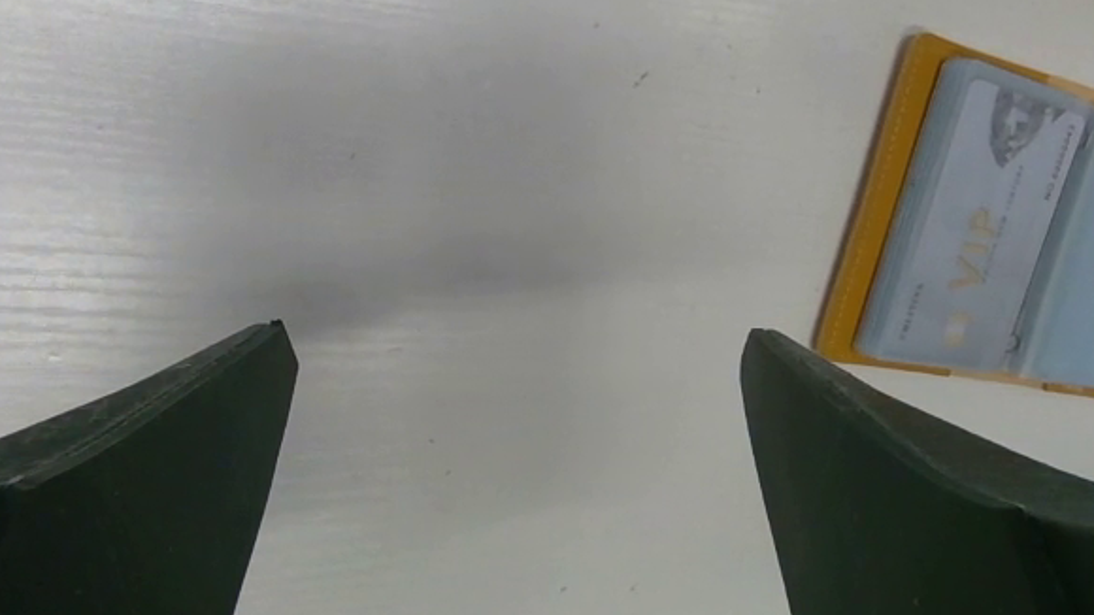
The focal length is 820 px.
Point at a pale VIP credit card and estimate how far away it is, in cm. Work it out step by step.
Pixel: (981, 202)
Opposite edges: (928, 362), (1021, 77)
Size in pixels = √((1021 − 928)² + (362 − 77)²) = 300 px
Physical size ≈ 9.3 cm
Depth = focal length × physical size / size in pixels = 820 × 9.3 / 300 = 25.4 cm
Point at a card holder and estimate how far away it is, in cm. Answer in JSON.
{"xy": [1030, 265], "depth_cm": 26.8}
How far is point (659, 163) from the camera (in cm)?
23.2
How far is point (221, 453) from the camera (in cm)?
11.7
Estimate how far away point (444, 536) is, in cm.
24.0
